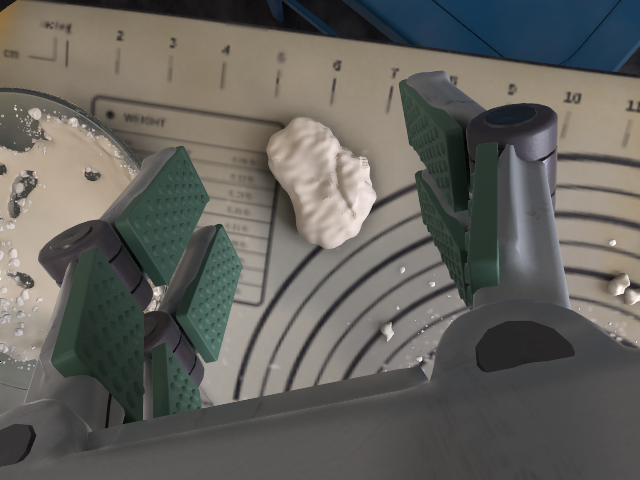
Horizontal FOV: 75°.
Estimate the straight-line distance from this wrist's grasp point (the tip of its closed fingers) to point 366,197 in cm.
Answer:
5.8

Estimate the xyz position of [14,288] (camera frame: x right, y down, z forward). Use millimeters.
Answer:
(-155, 25, 213)

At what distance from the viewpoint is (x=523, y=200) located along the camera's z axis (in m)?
0.065

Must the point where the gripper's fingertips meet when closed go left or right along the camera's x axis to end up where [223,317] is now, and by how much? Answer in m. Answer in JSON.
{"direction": "left", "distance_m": 0.027}

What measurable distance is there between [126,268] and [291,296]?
4.62 inches

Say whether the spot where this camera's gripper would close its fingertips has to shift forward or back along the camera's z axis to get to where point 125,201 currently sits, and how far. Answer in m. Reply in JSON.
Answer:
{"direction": "back", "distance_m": 0.026}

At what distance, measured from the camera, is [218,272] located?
0.136 metres

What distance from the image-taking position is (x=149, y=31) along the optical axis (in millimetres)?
193

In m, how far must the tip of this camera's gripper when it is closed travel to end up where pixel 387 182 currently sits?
0.074

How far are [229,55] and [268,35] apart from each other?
2.0cm

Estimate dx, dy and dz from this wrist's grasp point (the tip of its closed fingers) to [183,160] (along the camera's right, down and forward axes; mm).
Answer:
(-39, -14, 1)

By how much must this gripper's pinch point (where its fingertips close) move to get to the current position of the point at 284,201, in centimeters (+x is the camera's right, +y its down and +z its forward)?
(-1.4, -0.8, 7.0)

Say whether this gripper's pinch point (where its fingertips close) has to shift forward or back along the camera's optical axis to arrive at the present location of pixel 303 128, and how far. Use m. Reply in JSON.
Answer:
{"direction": "forward", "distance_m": 0.050}

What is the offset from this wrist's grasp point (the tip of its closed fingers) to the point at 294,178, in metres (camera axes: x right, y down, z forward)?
(-0.008, -0.016, 0.054)

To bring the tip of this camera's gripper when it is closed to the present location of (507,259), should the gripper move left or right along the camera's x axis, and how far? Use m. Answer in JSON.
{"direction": "right", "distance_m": 0.027}

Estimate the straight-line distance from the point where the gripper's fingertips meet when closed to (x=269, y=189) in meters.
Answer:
0.074

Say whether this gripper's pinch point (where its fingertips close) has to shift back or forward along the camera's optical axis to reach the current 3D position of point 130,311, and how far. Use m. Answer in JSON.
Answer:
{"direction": "back", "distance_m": 0.042}

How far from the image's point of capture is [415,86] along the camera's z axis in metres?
0.113

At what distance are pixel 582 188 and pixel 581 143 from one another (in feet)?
0.064

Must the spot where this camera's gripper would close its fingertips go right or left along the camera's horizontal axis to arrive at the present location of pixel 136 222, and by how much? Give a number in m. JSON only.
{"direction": "left", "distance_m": 0.040}
